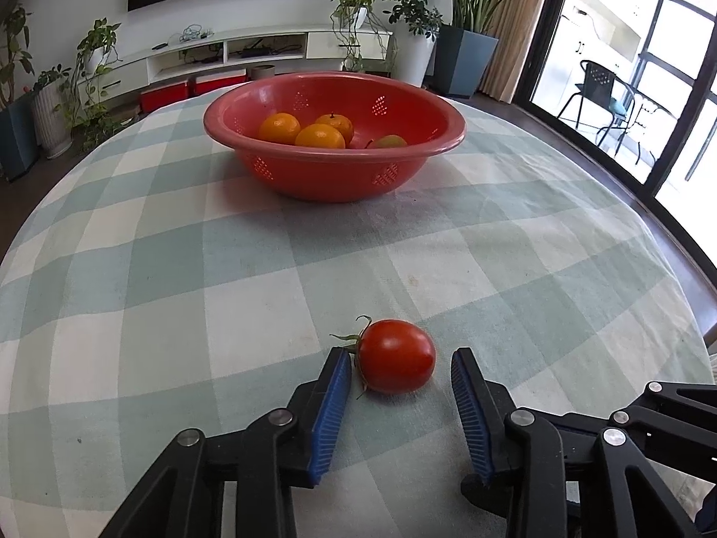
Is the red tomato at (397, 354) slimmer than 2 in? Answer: Yes
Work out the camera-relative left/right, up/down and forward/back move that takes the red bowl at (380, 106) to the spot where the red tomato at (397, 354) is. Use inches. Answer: 0.7 to the right, 7.6 down, 6.5 back
